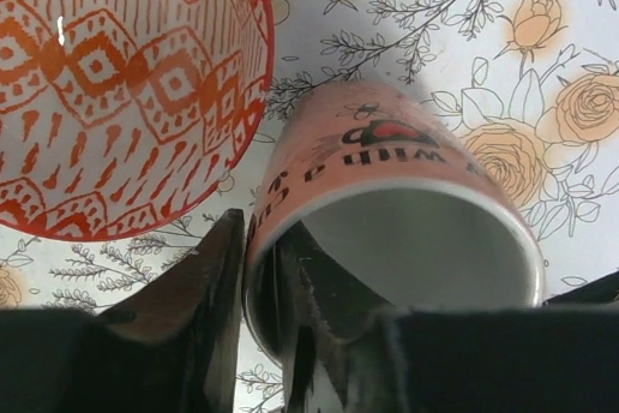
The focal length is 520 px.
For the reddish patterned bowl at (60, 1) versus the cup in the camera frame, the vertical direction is up.
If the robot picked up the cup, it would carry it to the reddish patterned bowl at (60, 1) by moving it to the left in the frame.
